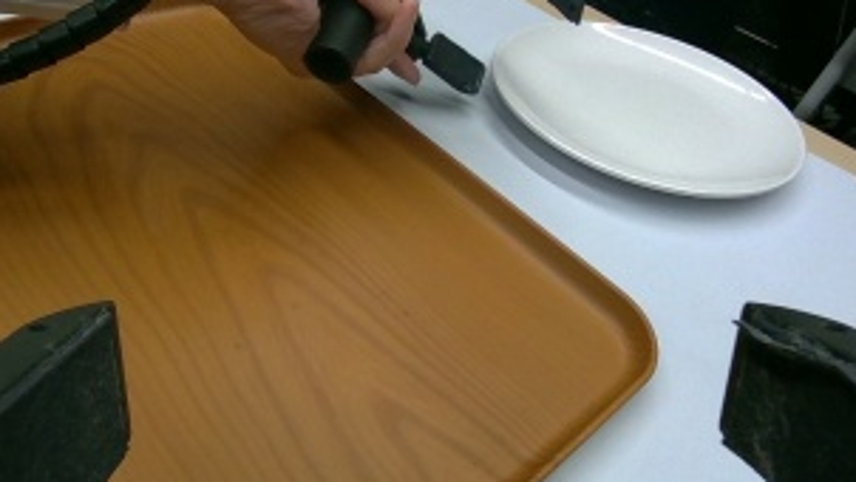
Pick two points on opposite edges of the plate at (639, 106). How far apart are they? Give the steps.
Physical size ≈ 19.7 cm
Edges: (498, 53), (800, 166)
Apparent size = √((800 − 498)² + (166 − 53)²) = 322 px
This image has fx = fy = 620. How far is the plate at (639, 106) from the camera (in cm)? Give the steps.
Distance = focal length × physical size / apparent size = 620 × 19.7 / 322 = 37.9 cm
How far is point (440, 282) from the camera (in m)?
0.281
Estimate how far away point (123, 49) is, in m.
0.374
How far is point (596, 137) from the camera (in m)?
0.379
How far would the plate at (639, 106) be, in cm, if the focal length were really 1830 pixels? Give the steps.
Distance = focal length × physical size / apparent size = 1830 × 19.7 / 322 = 112.0 cm
